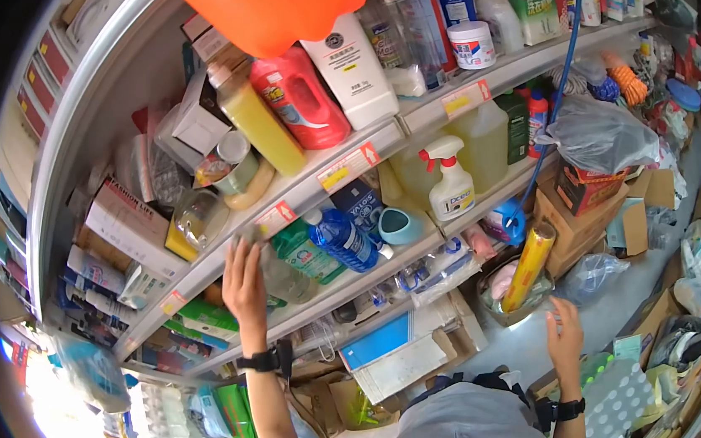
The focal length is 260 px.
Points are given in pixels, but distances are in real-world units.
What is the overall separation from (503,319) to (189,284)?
1.222 meters

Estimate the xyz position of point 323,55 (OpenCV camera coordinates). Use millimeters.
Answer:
(-40, -206, 276)

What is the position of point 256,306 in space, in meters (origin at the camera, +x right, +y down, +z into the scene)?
(-0.156, 0.142, 0.386)

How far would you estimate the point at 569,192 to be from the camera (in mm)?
550

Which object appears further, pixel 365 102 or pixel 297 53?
pixel 365 102

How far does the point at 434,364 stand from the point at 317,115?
0.905 metres

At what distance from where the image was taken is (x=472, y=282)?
127.5cm

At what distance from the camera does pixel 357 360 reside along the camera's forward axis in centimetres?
95.4

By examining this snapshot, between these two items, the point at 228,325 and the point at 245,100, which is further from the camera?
the point at 228,325

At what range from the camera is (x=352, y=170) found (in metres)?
0.385

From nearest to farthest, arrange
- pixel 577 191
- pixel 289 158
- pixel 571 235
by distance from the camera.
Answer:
pixel 289 158
pixel 577 191
pixel 571 235

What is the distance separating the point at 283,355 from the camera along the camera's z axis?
40.7 centimetres

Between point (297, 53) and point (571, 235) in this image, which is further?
point (571, 235)

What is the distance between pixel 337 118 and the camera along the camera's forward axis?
1.151 feet

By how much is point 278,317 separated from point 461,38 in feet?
2.592

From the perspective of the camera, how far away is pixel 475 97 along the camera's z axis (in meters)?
0.349

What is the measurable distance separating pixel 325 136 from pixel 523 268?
0.817m

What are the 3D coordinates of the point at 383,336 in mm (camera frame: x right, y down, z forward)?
(129, 487, 979)

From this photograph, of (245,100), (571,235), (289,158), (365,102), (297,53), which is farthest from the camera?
(571,235)

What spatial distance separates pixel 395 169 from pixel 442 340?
68.7 cm

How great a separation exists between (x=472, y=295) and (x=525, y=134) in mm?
1040

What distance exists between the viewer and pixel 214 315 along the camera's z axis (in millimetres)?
562

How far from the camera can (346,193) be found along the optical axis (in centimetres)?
59.7
